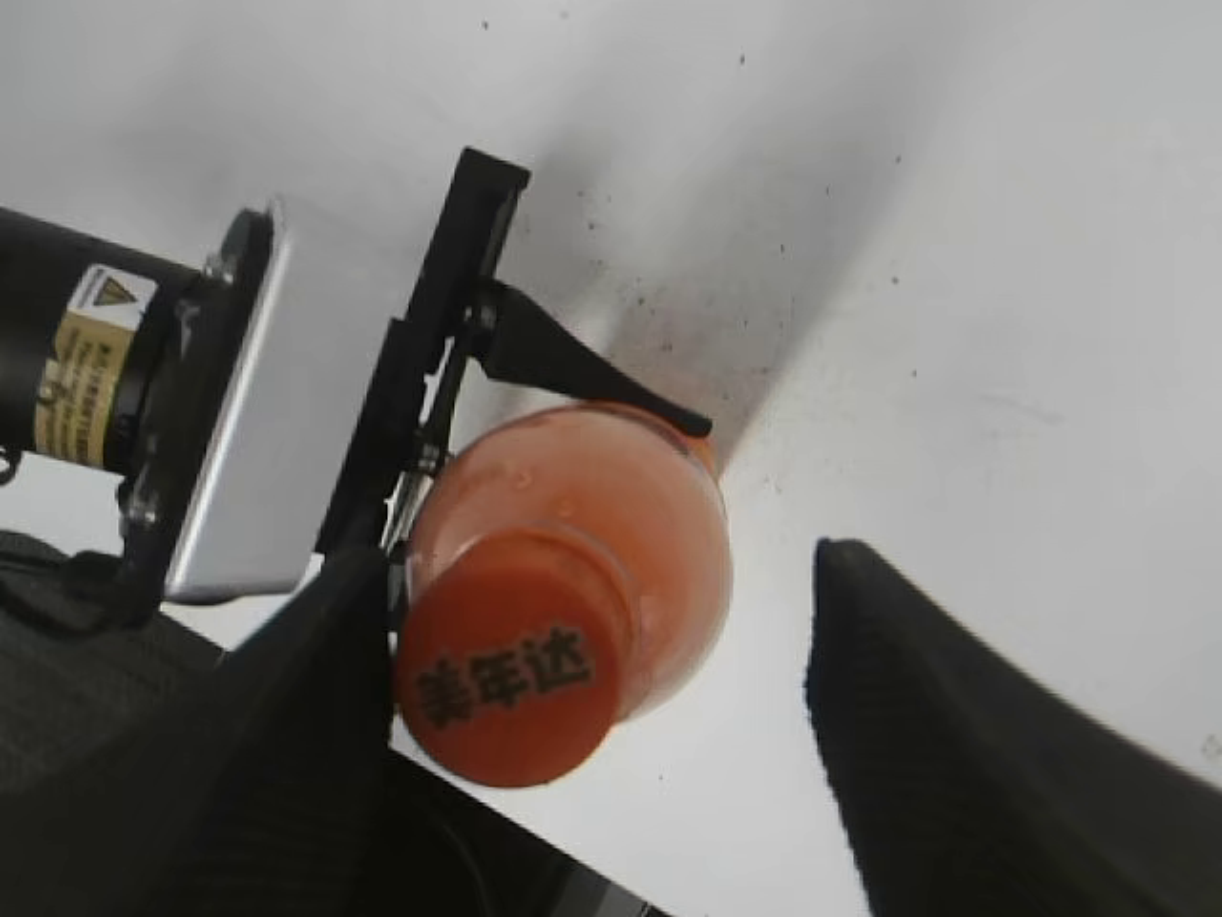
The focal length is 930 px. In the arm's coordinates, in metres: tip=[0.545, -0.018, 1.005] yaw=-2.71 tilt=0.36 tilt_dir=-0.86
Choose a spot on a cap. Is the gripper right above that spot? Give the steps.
Cap: at (506, 669)
Where the gripper would land: (606, 620)
Error right in the picture ≈ -0.011 m
Error up in the picture ≈ -0.003 m
Picture right, in the arm's axes = (cos(yaw), sin(yaw)) = (cos(-2.71), sin(-2.71)) = (-0.908, -0.418)
Picture up, in the arm's axes = (-sin(yaw), cos(yaw)) = (0.418, -0.908)
Move = error right × picture right + error up × picture up = -0.011 × (-0.908, -0.418) + (-0.003) × (0.418, -0.908) = (0.009, 0.007) m
New position = tip + move = (0.545, -0.018) + (0.009, 0.007) = (0.554, -0.011) m
Distance to move = √(0.009² + 0.007²) = 0.011 m
Lined up (within 0.02 m)? 0.011 < 0.02, so yes
